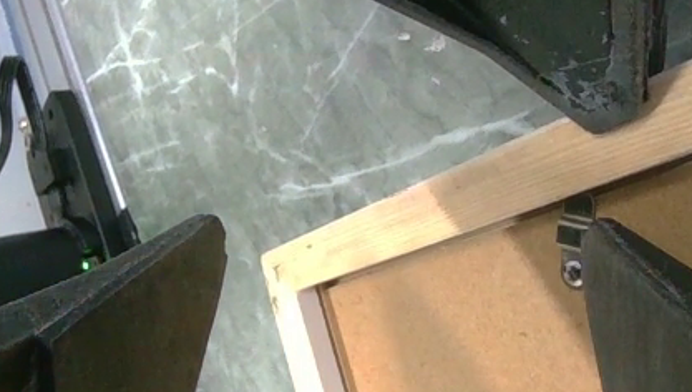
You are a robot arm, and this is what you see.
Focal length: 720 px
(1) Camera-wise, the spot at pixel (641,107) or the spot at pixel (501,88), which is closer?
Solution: The spot at pixel (641,107)
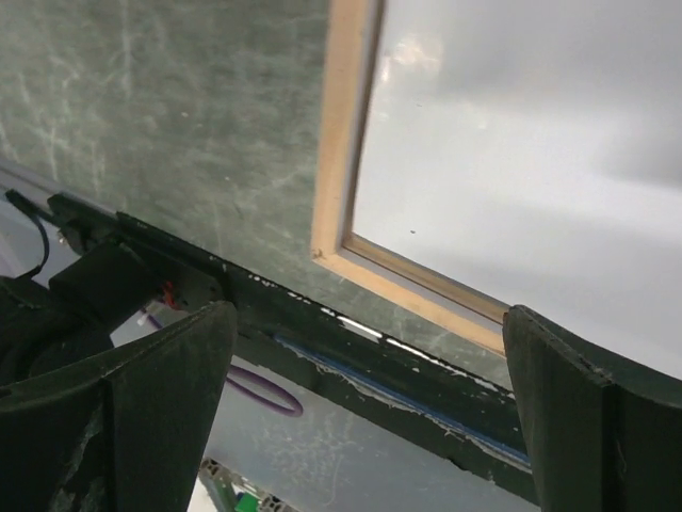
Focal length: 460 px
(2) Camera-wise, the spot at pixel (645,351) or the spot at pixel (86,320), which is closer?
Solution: The spot at pixel (645,351)
